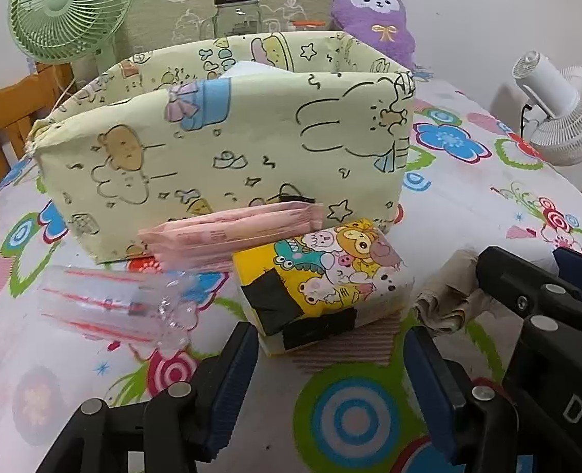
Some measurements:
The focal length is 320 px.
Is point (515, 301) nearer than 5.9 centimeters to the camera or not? No
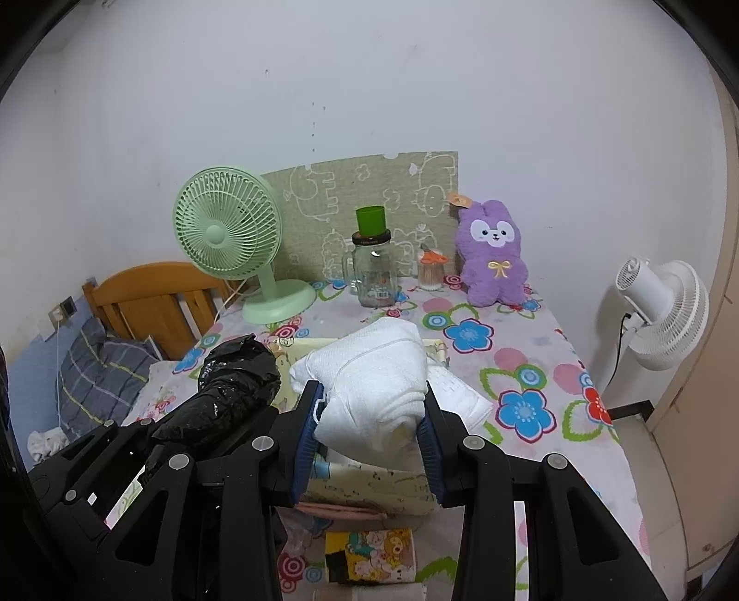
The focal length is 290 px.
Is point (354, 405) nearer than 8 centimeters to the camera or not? No
